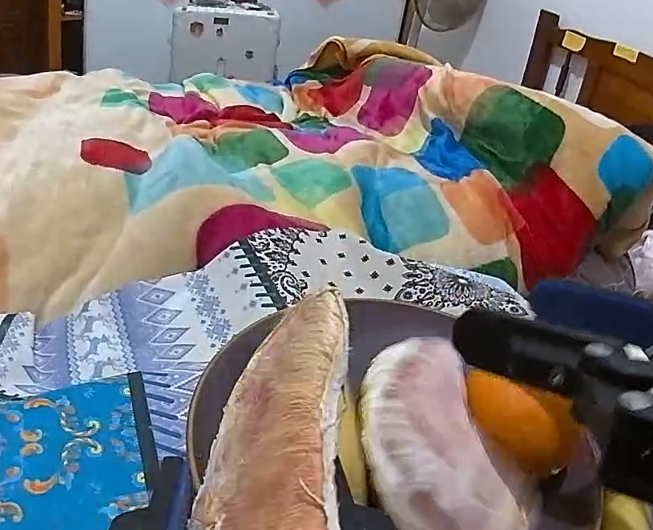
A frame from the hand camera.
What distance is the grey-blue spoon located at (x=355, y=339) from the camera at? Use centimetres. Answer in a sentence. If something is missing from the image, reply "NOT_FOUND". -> NOT_FOUND
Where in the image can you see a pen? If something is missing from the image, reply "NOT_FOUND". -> NOT_FOUND
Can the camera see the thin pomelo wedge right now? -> Yes.
